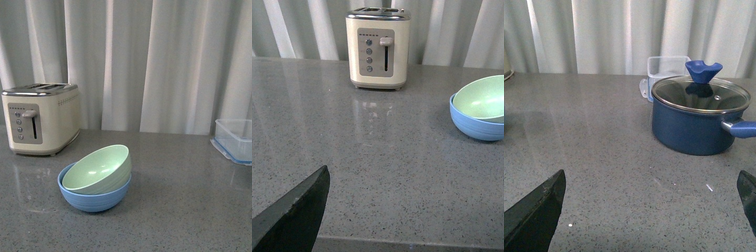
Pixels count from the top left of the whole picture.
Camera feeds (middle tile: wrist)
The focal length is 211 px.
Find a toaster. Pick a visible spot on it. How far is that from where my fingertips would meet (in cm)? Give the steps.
Where the fingertips would meet: pixel (413, 173), depth ~ 10.2 cm
Toaster: pixel (379, 47), depth ~ 48.7 cm
Ahead = object depth - fingertip depth = 48.7 - 10.2 = 38.5 cm
Right of the fingertips ~ -4.6 cm
Down from the fingertips ~ -21.2 cm
Total distance = sqrt(ahead**2 + right**2 + down**2) = sqrt(38.5**2 + (-4.6)**2 + (-21.2)**2) = 44.2 cm
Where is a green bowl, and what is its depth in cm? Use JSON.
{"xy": [494, 98], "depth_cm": 42.5}
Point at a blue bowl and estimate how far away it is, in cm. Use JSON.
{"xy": [484, 127], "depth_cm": 33.8}
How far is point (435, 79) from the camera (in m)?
0.659
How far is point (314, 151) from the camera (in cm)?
34.3
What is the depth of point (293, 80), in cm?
61.4
